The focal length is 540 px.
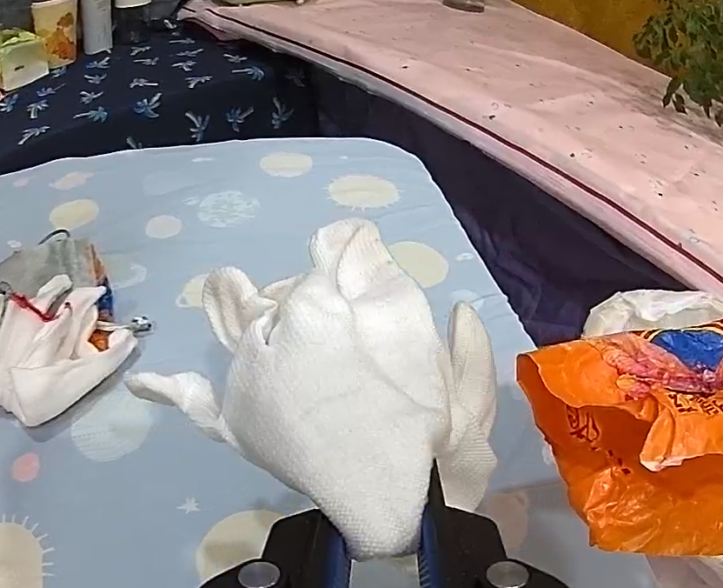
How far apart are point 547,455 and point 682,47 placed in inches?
25.81

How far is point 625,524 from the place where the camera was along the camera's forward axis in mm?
149

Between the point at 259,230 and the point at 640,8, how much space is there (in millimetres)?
999

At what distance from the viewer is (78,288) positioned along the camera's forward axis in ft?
1.04

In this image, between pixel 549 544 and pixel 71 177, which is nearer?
pixel 549 544

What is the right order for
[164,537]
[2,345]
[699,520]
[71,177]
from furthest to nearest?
[71,177]
[2,345]
[164,537]
[699,520]

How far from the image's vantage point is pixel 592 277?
0.65 meters

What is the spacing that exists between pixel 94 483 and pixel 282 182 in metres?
0.31

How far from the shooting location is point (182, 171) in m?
0.47

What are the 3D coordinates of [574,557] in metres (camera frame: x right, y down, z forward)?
(0.108, 0.133, 0.233)

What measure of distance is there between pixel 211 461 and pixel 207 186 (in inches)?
10.65

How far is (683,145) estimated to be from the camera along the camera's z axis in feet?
2.00

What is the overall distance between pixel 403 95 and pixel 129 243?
14.75 inches

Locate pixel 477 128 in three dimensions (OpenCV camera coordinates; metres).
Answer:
(0.123, -0.180, 0.550)

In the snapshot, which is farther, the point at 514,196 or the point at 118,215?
the point at 514,196

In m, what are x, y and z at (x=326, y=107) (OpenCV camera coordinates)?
(-0.063, -0.330, 0.905)

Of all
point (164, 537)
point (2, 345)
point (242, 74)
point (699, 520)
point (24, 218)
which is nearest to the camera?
point (699, 520)

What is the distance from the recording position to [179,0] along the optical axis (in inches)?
36.87

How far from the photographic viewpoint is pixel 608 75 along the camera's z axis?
80.5 cm

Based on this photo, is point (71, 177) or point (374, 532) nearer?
point (374, 532)

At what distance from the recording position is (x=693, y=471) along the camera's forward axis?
14.1 cm

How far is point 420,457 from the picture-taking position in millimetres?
98

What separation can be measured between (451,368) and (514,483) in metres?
0.17
